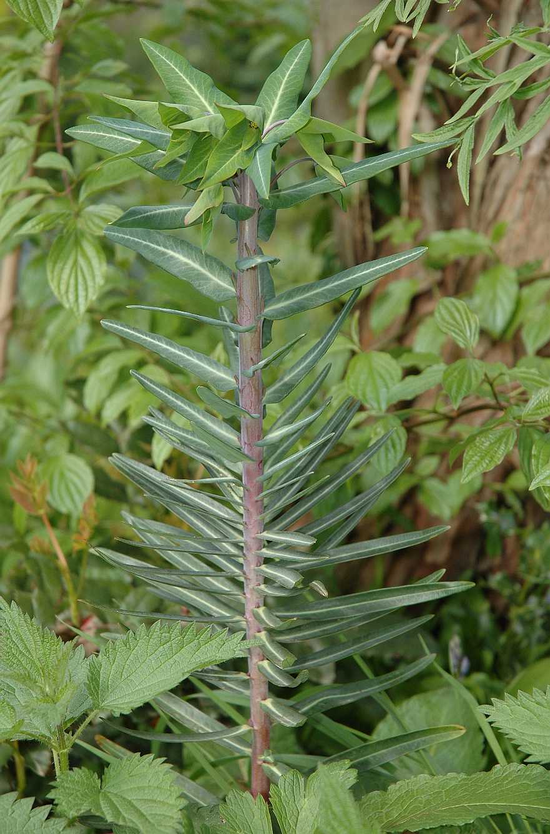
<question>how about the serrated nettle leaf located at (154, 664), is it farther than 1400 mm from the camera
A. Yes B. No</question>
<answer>B</answer>
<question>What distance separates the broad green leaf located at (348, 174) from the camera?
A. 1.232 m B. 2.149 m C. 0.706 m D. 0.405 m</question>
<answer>C</answer>
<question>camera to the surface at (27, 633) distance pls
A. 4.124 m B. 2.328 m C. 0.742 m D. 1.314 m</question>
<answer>C</answer>
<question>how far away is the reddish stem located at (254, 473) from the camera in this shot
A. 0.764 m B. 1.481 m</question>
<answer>A</answer>
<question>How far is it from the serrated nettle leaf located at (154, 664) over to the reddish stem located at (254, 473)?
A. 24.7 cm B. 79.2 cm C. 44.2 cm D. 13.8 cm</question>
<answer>D</answer>
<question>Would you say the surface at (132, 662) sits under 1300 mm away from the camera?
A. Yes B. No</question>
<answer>A</answer>
